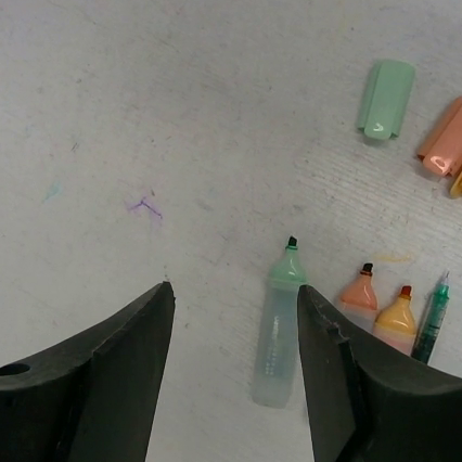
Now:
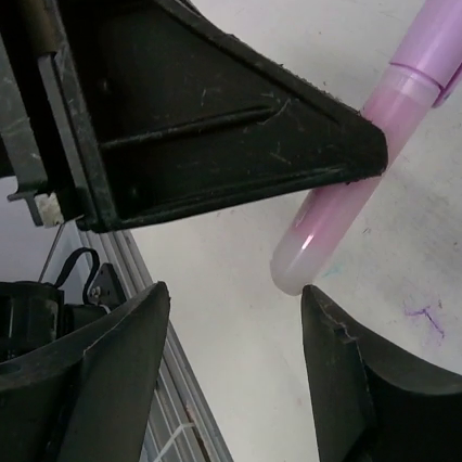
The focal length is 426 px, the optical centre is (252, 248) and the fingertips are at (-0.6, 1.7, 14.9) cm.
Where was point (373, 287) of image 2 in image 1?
[95, 196]
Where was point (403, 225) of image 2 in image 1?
[107, 134]
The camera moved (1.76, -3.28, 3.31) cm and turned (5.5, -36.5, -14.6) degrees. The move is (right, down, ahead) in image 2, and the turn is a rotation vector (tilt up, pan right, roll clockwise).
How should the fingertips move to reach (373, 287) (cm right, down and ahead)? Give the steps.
Same point in image 1: (95, 196)
Lens distortion: small
Corrected for the turn = (95, 196) rotated by (-5.5, 36.5, 14.6) degrees = (386, 237)
Shift in y = 237 - 287 = -50 px
Pixels from centre = 237 - 248 = -11 px
Depth = (focal length * move down - pixels from centre * move ahead) / shift = (426 * (-3.28) - (-11) * 3.31) / (-50) = (-1397.28 - (-36.41)) / (-50) = -1360.87 / (-50) = 27.2 cm
Right of the camera = (x - centre x) * depth / focal length = (373 - 252) * 27.2 / 426 = 7.7 cm
Down from the camera = (y - centre y) * depth / focal length = (287 - 248) * 27.2 / 426 = 2.5 cm
Offset = (right, down, depth) - fingertips = (7.7, 2.5, 27.2) - (-0.6, 1.7, 14.9) = (8.3, 0.8, 12.3) cm
Between the fingers? no
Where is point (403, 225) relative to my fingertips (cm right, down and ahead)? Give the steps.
Same point in image 1: (107, 134)
Lens distortion: small
Corrected for the turn = (107, 134) rotated by (-5.5, 36.5, 14.6) degrees = (414, 180)
Shift in y = 180 - 225 = -45 px
Pixels from centre = 180 - 248 = -68 px
Depth = (focal length * move down - pixels from centre * move ahead) / shift = (426 * (-3.28) - (-68) * 3.31) / (-45) = (-1397.28 - (-225.08)) / (-45) = -1172.2 / (-45) = 26.0 cm
Right of the camera = (x - centre x) * depth / focal length = (403 - 252) * 26.0 / 426 = 9.2 cm
Down from the camera = (y - centre y) * depth / focal length = (225 - 248) * 26.0 / 426 = -1.4 cm
Offset = (right, down, depth) - fingertips = (9.2, -1.4, 26.0) - (-0.6, 1.7, 14.9) = (9.8, -3.1, 11.1) cm
Between the fingers? no
